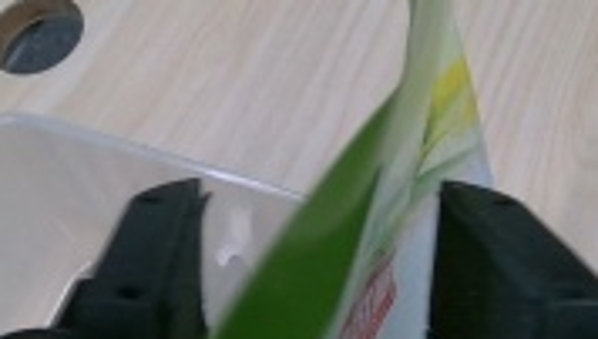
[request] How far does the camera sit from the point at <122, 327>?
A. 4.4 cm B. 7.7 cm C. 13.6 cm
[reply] B
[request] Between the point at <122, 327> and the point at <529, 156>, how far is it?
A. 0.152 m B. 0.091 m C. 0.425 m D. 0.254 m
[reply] D
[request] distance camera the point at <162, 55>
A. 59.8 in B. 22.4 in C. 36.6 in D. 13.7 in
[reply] D
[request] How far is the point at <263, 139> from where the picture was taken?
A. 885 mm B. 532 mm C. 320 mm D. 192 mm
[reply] C
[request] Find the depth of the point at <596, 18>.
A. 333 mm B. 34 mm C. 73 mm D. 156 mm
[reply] A
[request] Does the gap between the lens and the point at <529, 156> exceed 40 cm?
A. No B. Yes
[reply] A
